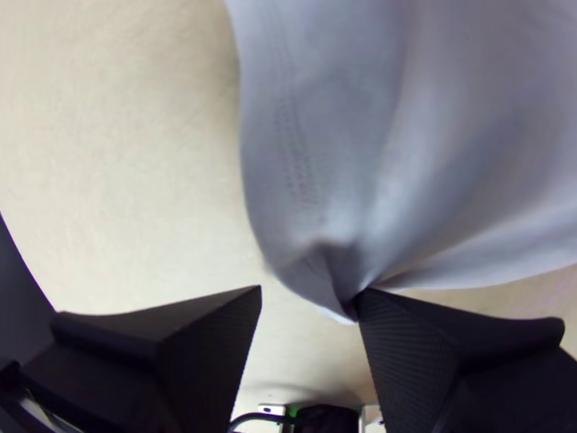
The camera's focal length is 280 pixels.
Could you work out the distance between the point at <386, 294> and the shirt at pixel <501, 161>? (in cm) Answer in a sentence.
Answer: The segment joining the point at <386, 294> and the shirt at pixel <501, 161> has a length of 6.6 centimeters.
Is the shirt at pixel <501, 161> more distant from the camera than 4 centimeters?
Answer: yes
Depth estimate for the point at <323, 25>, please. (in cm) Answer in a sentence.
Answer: The point at <323, 25> sits 6.9 centimeters from the camera.
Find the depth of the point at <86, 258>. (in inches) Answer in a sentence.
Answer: The depth of the point at <86, 258> is 5.7 inches.
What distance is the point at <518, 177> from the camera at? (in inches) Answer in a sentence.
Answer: In camera coordinates, the point at <518, 177> has a depth of 3.1 inches.
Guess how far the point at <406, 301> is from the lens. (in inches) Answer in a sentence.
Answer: The camera is separated from the point at <406, 301> by 3.0 inches.
